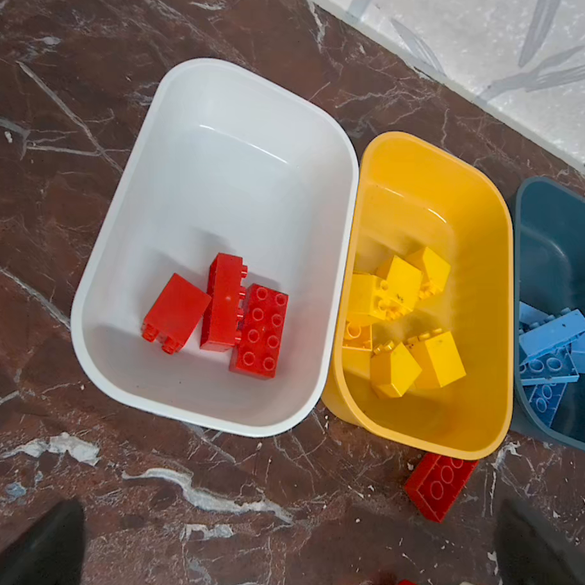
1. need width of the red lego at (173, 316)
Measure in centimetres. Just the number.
3.1
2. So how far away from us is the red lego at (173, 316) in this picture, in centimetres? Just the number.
29.6
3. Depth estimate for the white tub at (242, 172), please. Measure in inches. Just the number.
15.0
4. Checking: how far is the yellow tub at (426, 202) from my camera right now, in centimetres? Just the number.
44.8
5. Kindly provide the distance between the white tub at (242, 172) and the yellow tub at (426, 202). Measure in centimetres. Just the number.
19.6
